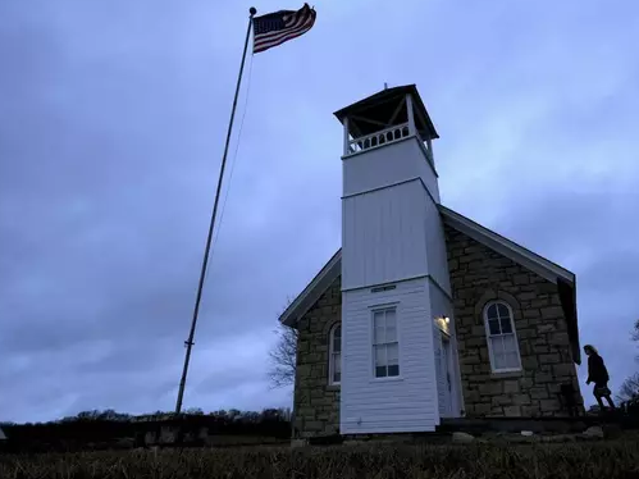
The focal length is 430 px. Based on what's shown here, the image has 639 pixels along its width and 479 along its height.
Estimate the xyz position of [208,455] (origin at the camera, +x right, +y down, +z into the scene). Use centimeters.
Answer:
(-83, 161, 321)

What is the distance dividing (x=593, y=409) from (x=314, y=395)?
10649 millimetres

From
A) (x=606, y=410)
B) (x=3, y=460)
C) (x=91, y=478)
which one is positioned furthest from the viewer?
(x=606, y=410)

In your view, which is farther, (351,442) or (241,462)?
(351,442)

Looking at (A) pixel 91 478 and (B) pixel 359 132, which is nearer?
(A) pixel 91 478

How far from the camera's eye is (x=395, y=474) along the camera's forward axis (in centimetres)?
199

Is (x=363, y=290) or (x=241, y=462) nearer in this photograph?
(x=241, y=462)

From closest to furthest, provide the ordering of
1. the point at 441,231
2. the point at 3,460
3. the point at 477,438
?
the point at 3,460, the point at 477,438, the point at 441,231

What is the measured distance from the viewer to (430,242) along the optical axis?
1180 cm

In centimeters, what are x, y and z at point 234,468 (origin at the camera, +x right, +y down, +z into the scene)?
(-41, 111, 209)

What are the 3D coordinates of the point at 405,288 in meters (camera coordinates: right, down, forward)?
(2.20, 1.26, 11.08)

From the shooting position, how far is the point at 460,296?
12.2 metres

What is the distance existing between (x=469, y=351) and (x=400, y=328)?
2.18 metres

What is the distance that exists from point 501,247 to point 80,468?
1173 cm

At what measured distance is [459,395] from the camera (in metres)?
11.0

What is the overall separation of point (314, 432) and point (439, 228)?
6.92 metres

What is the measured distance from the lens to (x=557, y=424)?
8319 millimetres

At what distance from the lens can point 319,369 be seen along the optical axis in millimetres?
12814

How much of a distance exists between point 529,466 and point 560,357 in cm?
971

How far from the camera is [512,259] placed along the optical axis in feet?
38.7

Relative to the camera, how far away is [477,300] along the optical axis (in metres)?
11.9

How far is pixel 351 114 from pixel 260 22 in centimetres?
453

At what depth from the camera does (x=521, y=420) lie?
28.1 ft
